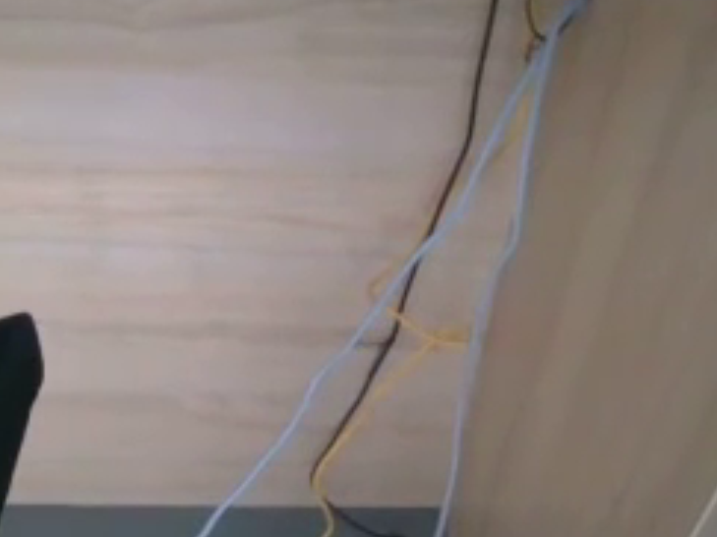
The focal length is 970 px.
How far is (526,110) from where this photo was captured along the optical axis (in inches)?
33.79

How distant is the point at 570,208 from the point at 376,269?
267mm

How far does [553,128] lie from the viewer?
0.828m

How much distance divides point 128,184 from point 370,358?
1.050 feet

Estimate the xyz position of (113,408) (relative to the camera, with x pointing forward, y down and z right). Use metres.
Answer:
(1.119, 0.162, -0.276)

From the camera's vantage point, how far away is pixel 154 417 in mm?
1127

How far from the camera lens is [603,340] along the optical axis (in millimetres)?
686

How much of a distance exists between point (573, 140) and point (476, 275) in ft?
0.811

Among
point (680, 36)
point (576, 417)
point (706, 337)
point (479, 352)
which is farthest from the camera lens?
point (479, 352)

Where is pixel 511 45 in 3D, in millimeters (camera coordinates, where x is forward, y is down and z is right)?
(838, -179, 127)

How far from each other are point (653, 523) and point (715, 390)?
0.352 ft

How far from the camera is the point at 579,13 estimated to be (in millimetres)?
775

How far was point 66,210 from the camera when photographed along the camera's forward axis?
946mm

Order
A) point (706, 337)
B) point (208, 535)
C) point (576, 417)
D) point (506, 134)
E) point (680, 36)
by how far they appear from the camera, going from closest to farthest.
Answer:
point (706, 337) → point (680, 36) → point (576, 417) → point (506, 134) → point (208, 535)

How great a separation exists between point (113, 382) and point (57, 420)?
0.102 meters

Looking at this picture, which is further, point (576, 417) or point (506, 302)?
point (506, 302)

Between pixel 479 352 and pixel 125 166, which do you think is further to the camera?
pixel 479 352

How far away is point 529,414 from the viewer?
86.4 cm

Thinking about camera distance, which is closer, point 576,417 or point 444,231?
point 576,417

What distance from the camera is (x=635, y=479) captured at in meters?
0.600

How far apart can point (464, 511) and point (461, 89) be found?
19.37 inches

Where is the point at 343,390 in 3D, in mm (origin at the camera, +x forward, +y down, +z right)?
(1107, 140, -14)

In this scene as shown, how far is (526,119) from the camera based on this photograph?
0.864 metres
